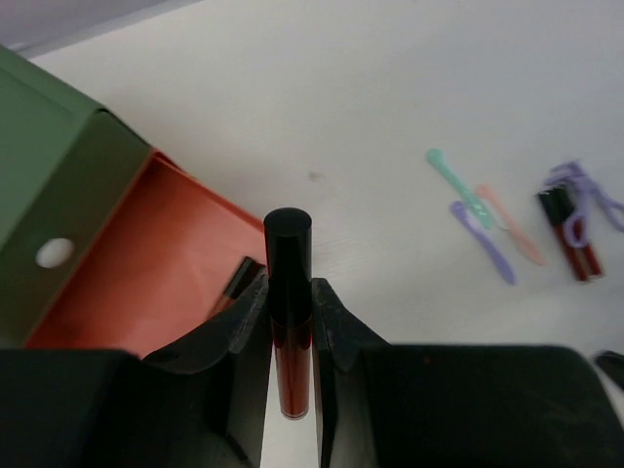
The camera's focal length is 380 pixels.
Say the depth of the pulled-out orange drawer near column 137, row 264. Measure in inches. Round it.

About 13 in from the camera.

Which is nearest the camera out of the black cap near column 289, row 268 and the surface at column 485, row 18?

The black cap near column 289, row 268 is closer.

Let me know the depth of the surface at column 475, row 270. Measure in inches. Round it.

Depth: 16 in.

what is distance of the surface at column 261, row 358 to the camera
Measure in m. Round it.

0.11 m from the camera.

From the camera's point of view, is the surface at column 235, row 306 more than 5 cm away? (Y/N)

Y

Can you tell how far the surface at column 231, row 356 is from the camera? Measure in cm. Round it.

Around 7 cm.

